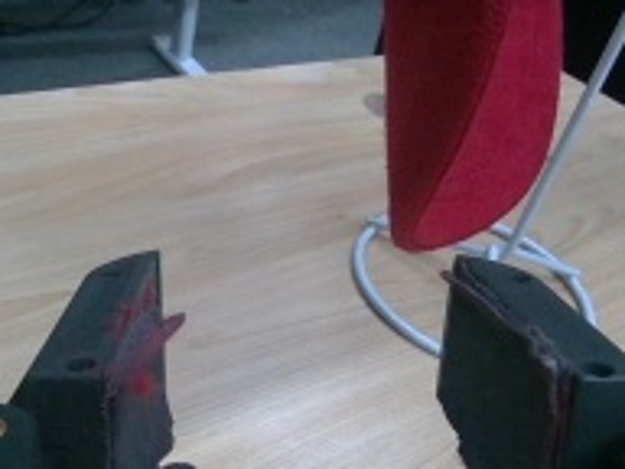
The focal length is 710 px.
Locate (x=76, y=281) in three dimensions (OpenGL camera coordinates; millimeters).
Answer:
(-114, -23, -332)

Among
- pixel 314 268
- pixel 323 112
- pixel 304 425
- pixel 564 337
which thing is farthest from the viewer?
pixel 323 112

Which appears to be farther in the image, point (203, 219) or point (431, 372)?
point (203, 219)

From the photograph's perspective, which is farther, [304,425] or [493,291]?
[304,425]

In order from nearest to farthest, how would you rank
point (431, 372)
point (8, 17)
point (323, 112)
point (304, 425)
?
point (304, 425) → point (431, 372) → point (323, 112) → point (8, 17)

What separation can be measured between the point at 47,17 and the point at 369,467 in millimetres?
2075

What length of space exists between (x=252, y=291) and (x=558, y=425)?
0.286 m

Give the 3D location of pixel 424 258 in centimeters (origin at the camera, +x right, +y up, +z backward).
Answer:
(6.4, -1.5, -41.7)

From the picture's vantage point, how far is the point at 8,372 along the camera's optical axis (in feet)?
0.911

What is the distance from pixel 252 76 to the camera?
0.569 m

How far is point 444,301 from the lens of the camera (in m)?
0.391

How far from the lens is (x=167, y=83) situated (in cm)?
52.6

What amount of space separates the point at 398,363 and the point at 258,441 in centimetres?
8.8

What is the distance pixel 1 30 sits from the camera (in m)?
1.921

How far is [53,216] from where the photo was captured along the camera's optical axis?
368 millimetres

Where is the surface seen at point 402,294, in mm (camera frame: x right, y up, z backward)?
(47, -33, -386)

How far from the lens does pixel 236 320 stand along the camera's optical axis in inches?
13.27

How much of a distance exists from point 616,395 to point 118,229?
1.072 ft

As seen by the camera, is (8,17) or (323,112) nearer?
(323,112)

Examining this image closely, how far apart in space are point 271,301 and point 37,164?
16.7 centimetres

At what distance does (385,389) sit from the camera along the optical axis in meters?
0.325

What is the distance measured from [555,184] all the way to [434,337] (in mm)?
225

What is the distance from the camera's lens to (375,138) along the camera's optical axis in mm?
530
